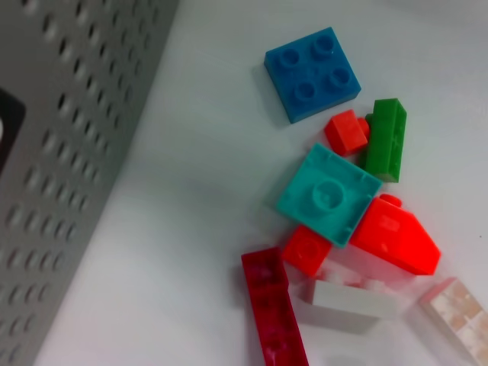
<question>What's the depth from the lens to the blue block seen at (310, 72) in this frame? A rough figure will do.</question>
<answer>about 19cm</answer>
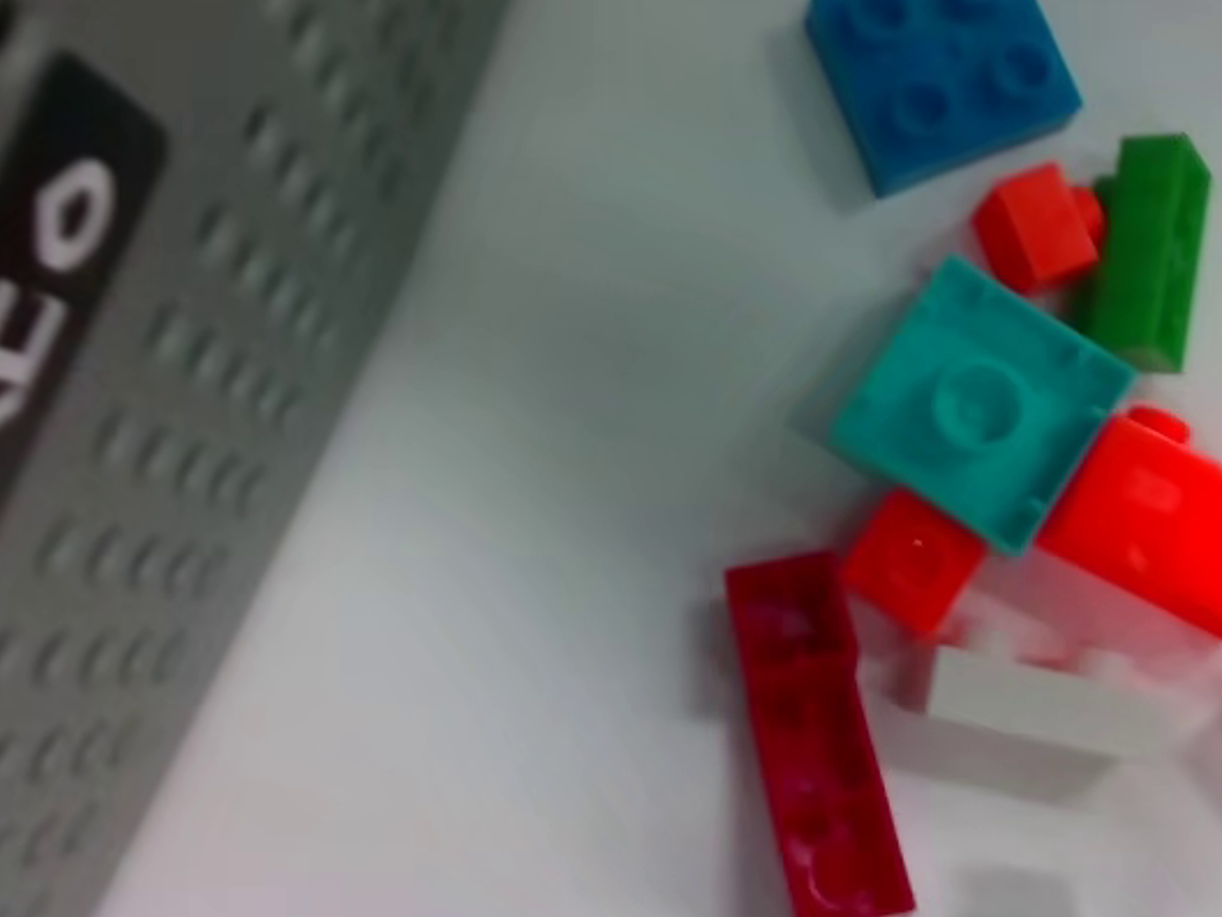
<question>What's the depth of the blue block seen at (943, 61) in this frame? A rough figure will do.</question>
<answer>about 20cm</answer>
